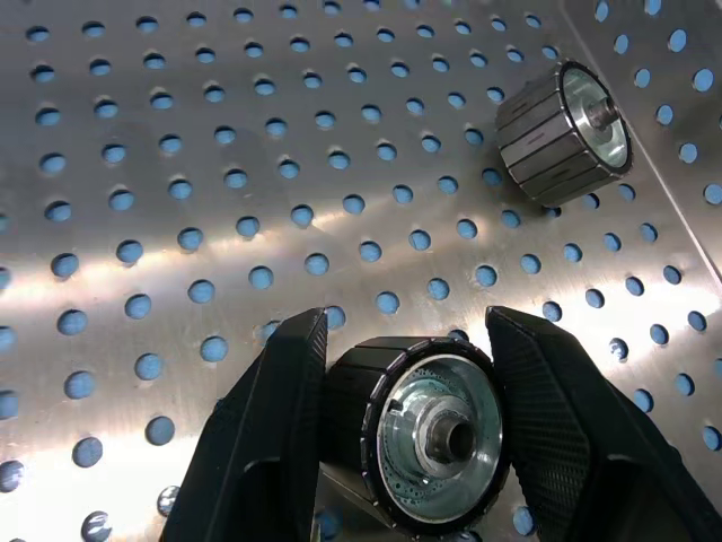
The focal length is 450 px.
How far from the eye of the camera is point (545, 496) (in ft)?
0.226

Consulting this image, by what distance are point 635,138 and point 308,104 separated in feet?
0.446

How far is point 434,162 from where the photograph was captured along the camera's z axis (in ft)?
0.518

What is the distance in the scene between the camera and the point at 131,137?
13.8 cm

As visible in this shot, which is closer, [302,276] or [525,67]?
[302,276]

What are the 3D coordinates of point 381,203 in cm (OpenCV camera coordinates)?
(0.9, -2.2, 14.7)

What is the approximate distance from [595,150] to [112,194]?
14.8cm

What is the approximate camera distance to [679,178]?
17.6cm

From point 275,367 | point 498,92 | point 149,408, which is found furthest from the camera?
point 498,92

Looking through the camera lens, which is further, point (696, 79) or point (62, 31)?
point (696, 79)

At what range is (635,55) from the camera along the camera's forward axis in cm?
19.4

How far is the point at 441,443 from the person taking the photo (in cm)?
7.8

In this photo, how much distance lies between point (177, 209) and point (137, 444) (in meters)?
0.065

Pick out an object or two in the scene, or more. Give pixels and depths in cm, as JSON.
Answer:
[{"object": "metal roller", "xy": [434, 442], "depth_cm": 7.9}]

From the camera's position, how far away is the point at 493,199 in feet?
0.518

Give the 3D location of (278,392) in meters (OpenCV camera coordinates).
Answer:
(-0.012, 0.019, 0.068)

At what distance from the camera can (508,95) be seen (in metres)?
0.178

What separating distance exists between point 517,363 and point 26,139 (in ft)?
0.485
